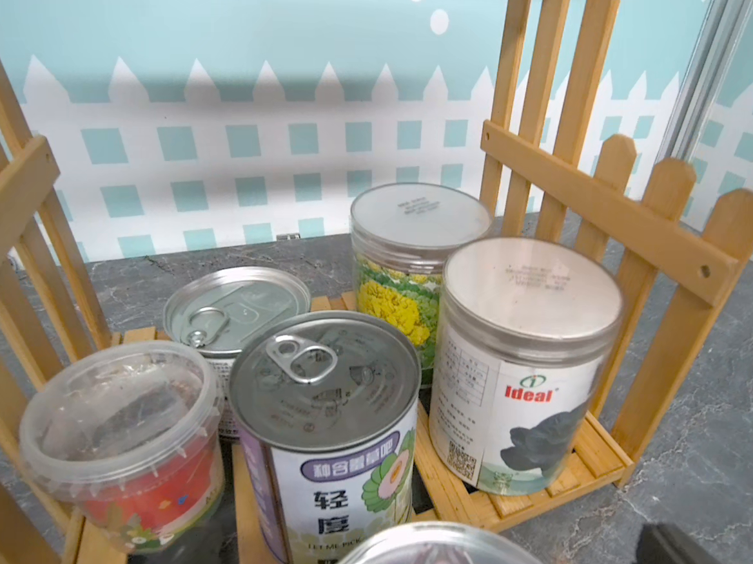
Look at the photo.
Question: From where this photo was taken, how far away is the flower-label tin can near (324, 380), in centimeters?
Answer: about 17.0 centimeters

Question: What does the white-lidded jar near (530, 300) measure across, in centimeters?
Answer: about 7.2 centimeters

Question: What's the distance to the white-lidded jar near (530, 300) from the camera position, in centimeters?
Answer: about 19.0 centimeters

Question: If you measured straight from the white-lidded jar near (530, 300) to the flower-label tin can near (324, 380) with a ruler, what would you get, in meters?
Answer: about 0.093 meters

